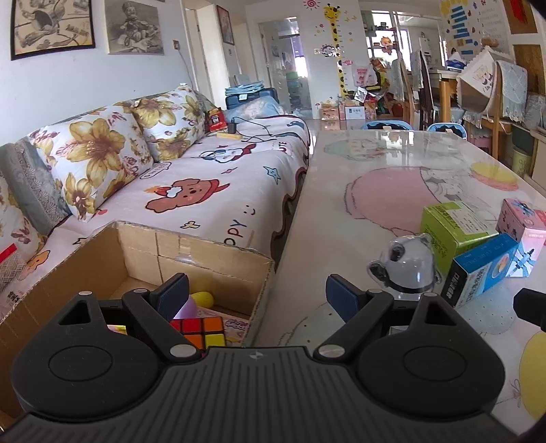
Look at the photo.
What's the distance between the yellow egg at <203, 299> and the spot at <329, 146>? In centimetres, please.
=> 55.5 centimeters
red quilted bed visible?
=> No
Need depth of the spot at <243, 255> from the camera. In centimetres, please.
=> 22.0 centimeters
